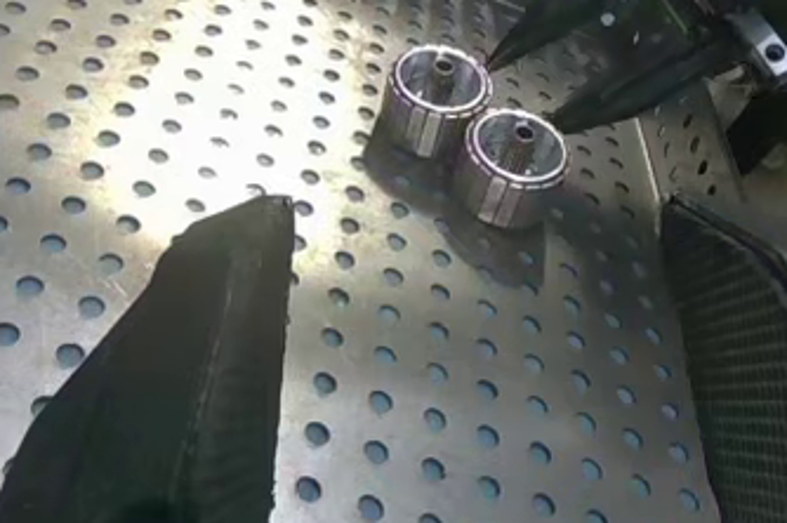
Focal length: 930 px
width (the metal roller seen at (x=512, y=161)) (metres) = 0.033
